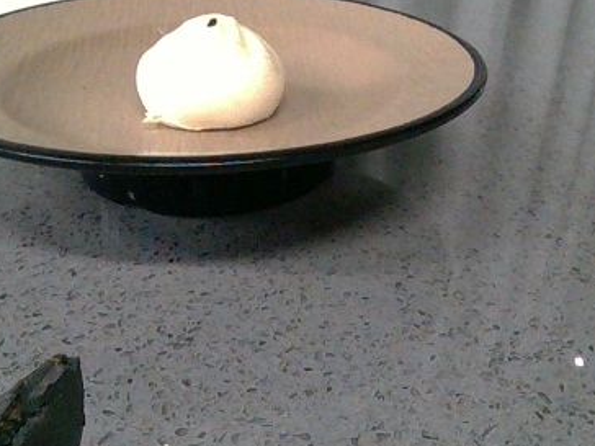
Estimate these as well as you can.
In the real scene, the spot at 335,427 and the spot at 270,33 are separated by 24 centimeters, point to point.
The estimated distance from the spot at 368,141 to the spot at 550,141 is 16 centimeters.
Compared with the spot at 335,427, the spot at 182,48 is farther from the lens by 8 centimeters.
